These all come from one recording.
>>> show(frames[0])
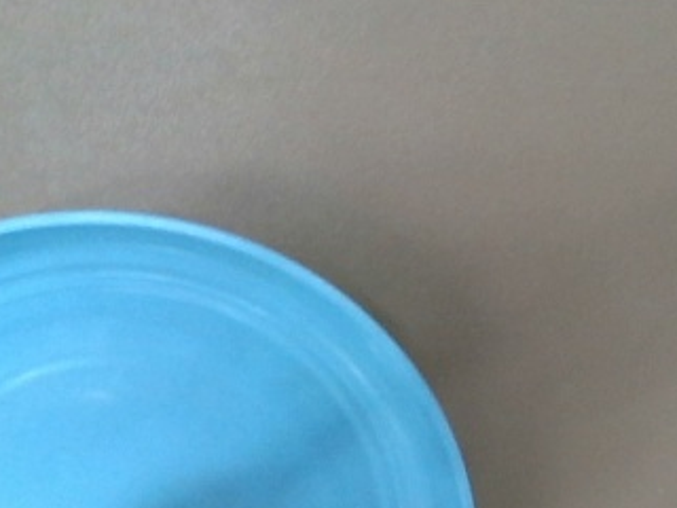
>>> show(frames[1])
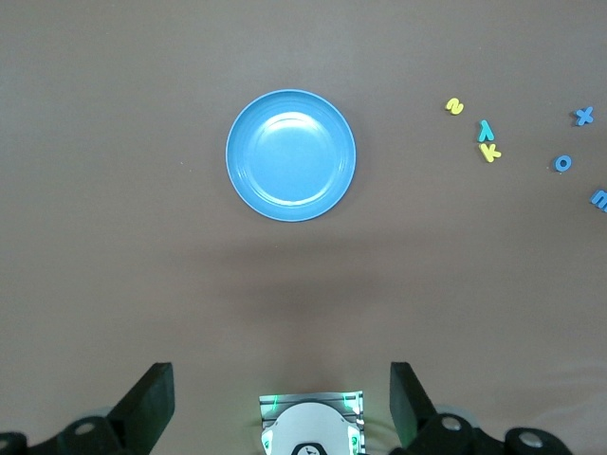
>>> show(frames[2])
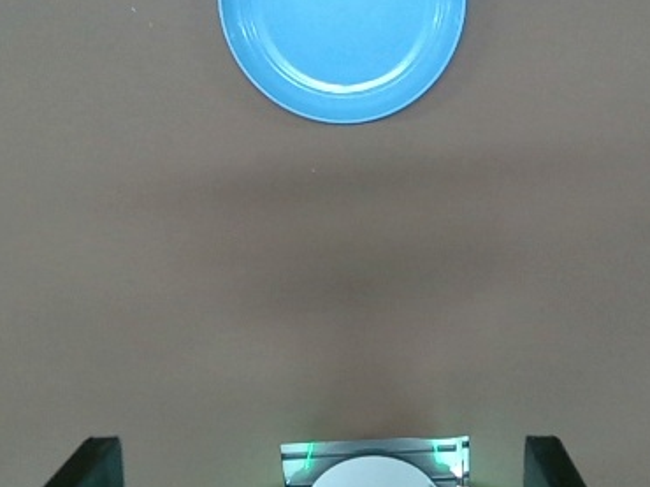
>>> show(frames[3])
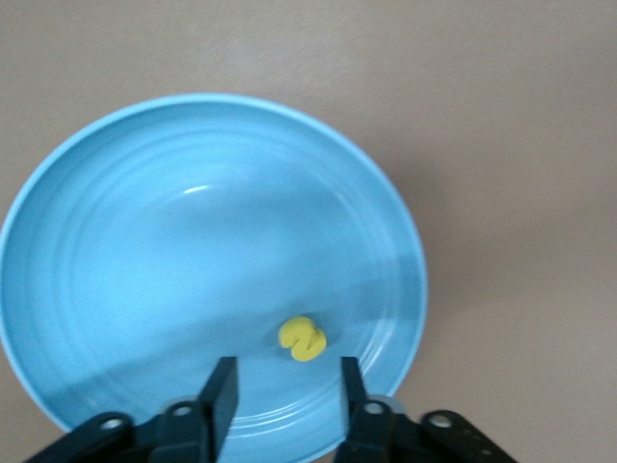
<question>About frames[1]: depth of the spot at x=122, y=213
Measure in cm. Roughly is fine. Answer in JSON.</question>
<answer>{"result_cm": 60}</answer>
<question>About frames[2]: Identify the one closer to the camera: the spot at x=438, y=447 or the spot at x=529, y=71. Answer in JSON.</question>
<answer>{"result": "spot at x=529, y=71"}</answer>
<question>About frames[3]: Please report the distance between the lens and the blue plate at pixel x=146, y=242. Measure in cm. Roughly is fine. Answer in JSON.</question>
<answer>{"result_cm": 18}</answer>
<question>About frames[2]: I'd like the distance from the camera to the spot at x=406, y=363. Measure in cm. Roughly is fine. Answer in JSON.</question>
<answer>{"result_cm": 67}</answer>
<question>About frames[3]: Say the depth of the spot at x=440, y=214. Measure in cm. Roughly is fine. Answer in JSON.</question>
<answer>{"result_cm": 20}</answer>
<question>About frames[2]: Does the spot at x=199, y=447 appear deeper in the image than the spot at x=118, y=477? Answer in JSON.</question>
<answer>{"result": true}</answer>
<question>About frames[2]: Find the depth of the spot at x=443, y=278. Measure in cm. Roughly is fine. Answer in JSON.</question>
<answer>{"result_cm": 64}</answer>
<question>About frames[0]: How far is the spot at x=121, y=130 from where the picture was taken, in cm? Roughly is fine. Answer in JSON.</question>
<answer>{"result_cm": 22}</answer>
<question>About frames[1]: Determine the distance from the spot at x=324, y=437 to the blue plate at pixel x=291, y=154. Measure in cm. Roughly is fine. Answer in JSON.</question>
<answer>{"result_cm": 48}</answer>
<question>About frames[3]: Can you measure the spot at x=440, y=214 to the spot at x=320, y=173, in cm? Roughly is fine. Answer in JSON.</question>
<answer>{"result_cm": 7}</answer>
